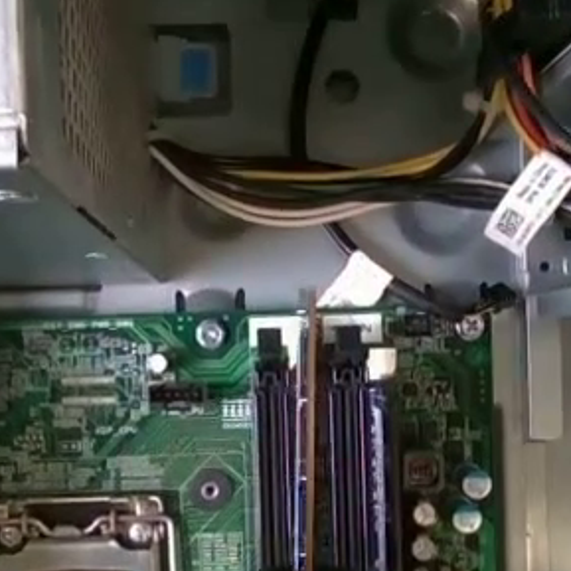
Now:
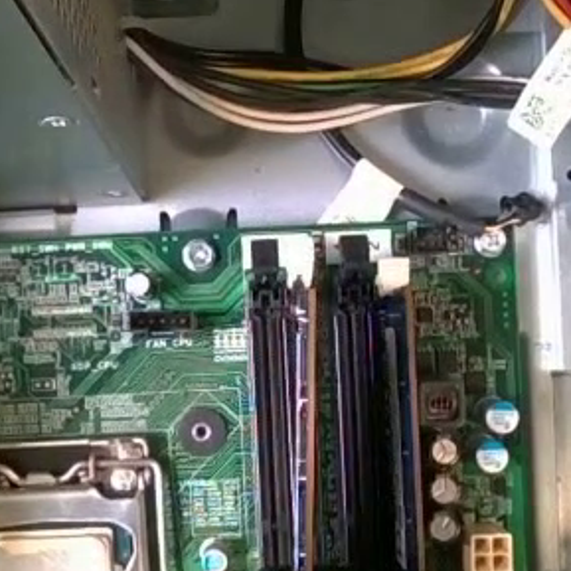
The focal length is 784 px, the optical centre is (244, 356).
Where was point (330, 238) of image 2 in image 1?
[328, 320]
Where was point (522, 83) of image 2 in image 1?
[500, 190]
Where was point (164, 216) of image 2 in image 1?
[180, 295]
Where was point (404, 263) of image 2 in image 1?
[392, 353]
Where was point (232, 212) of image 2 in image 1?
[240, 292]
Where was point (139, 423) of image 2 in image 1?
[154, 482]
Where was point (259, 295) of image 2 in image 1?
[264, 375]
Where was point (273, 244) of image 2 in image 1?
[277, 331]
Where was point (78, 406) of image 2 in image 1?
[100, 465]
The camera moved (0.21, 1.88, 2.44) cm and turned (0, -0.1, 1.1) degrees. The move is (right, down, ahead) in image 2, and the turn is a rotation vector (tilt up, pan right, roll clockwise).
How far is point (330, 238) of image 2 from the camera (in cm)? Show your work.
Same point in image 1: (328, 320)
Lens distortion: small
Corrected for the turn = (328, 320) rotated by (0, 0.1, -1.1) degrees = (329, 318)
Shift in y = 318 − 238 = 80 px
Pixels from centre = 318 − 356 = -38 px
Depth = (focal length × move down − pixels from centre × move ahead) / shift = (784 × 1.88 − (-38) × 2.44) / 80 = (1473.92 − (-92.72)) / 80 = 1566.64 / 80 = 19.6 cm
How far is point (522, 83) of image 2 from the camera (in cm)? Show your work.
Same point in image 1: (500, 190)
Lens distortion: small
Corrected for the turn = (500, 190) rotated by (0, 0.1, -1.1) degrees = (498, 185)
Shift in y = 185 − 83 = 102 px
Pixels from centre = 185 − 356 = -171 px
Depth = (focal length × move down − pixels from centre × move ahead) / shift = (784 × 1.88 − (-171) × 2.44) / 102 = (1473.92 − (-417.24)) / 102 = 1891.16 / 102 = 18.5 cm
